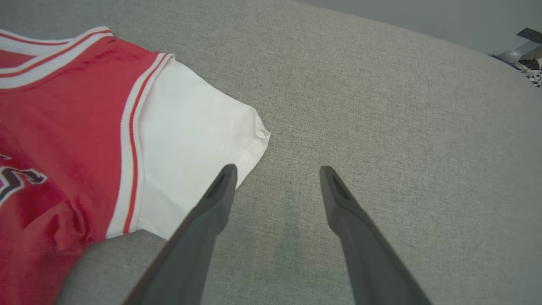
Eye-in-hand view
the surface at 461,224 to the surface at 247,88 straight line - 23.8cm
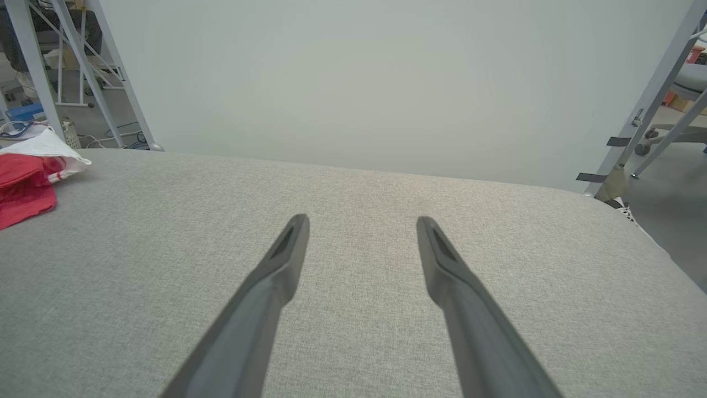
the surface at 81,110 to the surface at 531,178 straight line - 264.4cm
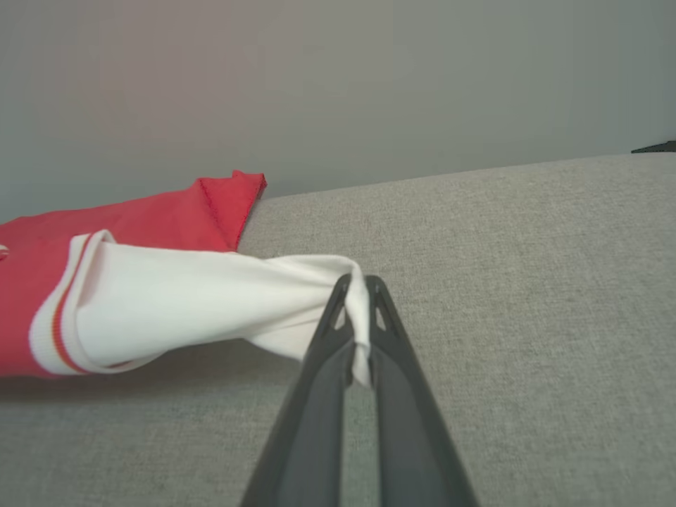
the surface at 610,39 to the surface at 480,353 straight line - 38.4cm
